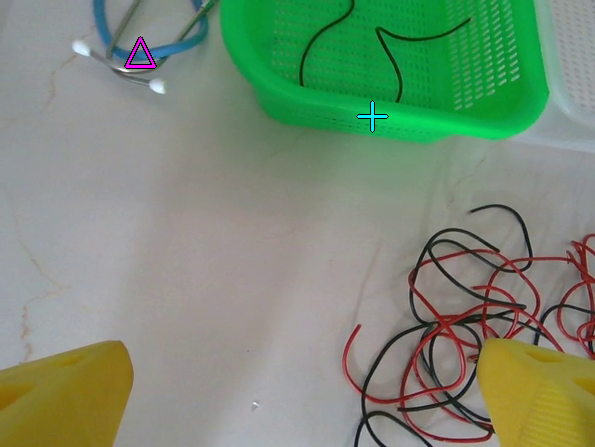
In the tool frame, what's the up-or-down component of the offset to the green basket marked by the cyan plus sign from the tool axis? 2.9 cm up
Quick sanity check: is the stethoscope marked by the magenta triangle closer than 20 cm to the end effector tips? no
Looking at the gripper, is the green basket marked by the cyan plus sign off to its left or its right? right
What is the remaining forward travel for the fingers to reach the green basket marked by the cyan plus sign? about 19.2 cm
